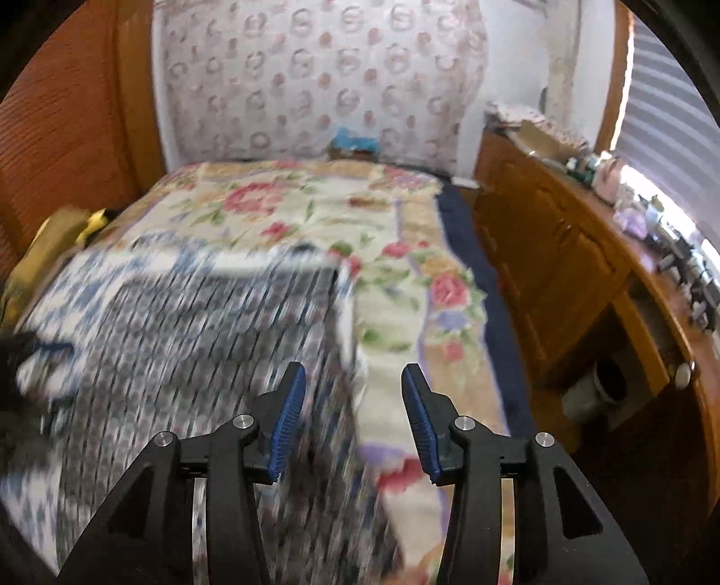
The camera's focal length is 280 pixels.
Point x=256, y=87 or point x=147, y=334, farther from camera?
Point x=256, y=87.
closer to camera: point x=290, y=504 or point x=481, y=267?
Point x=290, y=504.
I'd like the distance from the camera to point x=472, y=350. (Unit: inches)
21.8 inches.
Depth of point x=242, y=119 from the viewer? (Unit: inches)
61.0 inches.
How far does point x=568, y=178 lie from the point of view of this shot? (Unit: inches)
35.8 inches.
